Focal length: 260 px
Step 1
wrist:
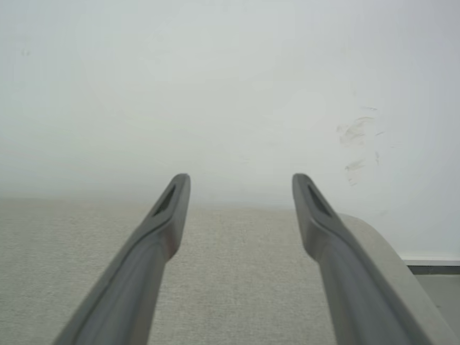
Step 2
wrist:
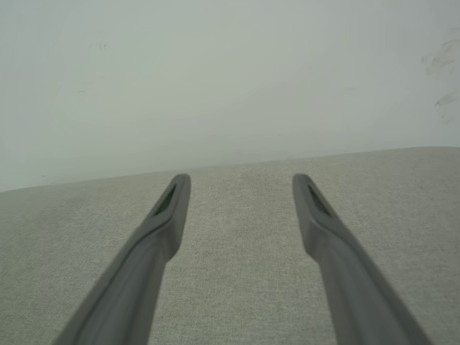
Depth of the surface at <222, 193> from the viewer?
about 39.0 cm
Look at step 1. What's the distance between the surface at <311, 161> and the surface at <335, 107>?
about 14.0 cm
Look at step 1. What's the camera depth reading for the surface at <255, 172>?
about 64.9 cm
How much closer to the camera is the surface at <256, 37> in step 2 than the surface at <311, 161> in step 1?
8.8 cm
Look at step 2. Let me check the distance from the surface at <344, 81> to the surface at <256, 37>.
about 21.5 cm
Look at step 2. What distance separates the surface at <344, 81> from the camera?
about 55.6 cm
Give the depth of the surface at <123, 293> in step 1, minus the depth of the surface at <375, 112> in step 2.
-51.7 cm
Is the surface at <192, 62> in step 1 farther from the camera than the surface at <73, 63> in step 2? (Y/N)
N
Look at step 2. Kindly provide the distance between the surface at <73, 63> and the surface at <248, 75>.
about 43.2 cm
